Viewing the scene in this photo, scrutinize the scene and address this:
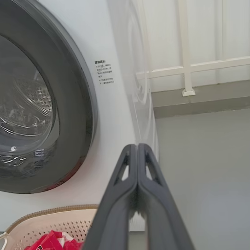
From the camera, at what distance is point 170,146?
0.98 metres

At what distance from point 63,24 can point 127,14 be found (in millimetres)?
185

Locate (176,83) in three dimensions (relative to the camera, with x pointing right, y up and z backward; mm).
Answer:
(289, 241, -1283)

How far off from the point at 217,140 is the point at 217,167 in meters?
0.17

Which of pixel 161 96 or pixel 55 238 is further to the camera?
pixel 161 96

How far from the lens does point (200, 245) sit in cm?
57.0

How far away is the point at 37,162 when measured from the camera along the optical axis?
52.6cm

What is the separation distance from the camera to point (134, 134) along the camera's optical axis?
0.48 m

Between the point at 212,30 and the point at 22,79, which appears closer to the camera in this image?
the point at 22,79

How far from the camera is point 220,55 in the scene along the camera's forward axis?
1.19 m

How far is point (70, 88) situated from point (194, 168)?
1.963ft

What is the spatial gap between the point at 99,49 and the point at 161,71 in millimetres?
822

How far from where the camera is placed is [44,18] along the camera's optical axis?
0.36 metres

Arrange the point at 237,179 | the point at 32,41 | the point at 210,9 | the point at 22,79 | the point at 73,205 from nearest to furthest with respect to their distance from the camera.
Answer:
the point at 32,41 < the point at 22,79 < the point at 73,205 < the point at 237,179 < the point at 210,9

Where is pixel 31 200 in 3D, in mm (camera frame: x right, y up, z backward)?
(-260, -208, -633)

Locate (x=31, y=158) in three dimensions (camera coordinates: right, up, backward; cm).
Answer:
(-22.1, -7.9, -53.8)

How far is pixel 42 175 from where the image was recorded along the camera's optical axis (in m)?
0.53

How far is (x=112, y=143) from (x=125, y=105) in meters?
0.10

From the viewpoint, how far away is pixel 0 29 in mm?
392

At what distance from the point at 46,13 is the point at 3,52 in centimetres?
15.0

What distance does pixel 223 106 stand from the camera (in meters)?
1.14

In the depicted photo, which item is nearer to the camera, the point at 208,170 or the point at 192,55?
the point at 208,170

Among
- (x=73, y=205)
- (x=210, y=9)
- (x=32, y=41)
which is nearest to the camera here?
(x=32, y=41)
